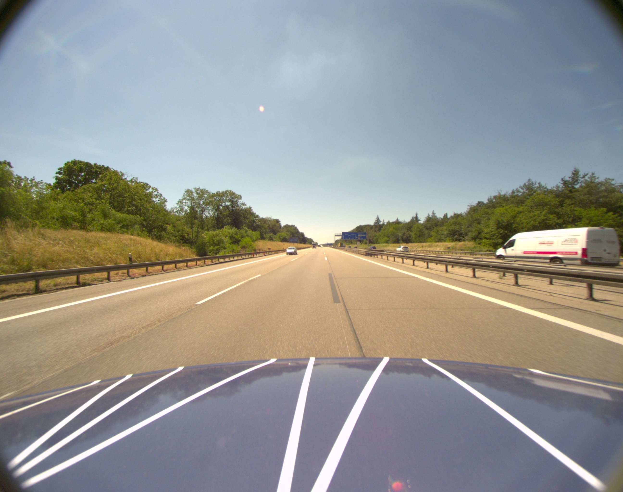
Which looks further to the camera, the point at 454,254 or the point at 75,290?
the point at 454,254

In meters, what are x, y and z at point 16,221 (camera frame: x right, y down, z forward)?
(-16.03, -1.43, 11.83)

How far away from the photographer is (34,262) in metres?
10.0

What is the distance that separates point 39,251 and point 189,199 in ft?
106

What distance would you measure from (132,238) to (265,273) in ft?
41.0

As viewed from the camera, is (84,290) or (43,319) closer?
(43,319)

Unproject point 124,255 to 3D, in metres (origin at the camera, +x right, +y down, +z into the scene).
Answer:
(-12.52, 0.50, 14.54)

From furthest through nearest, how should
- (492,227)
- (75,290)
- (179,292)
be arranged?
(492,227) > (75,290) > (179,292)

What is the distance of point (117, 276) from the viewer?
469 inches

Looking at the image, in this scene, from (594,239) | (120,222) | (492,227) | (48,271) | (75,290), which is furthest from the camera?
(492,227)

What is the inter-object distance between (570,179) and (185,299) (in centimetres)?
6705

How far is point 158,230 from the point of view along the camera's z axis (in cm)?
3051

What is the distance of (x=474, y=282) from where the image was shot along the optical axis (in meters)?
9.48

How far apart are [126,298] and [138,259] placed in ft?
32.1

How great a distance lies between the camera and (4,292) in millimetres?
7641

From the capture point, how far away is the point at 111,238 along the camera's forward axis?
1617 cm

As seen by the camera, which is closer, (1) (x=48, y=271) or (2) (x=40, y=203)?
(1) (x=48, y=271)

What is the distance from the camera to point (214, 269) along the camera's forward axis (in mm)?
17175

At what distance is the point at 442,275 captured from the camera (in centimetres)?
1187

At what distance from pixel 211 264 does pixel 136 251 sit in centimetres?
622

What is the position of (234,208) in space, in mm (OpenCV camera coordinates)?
(-26329, -13242, 73409)

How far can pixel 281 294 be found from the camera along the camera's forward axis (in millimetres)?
7504

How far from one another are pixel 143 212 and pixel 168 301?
986 inches
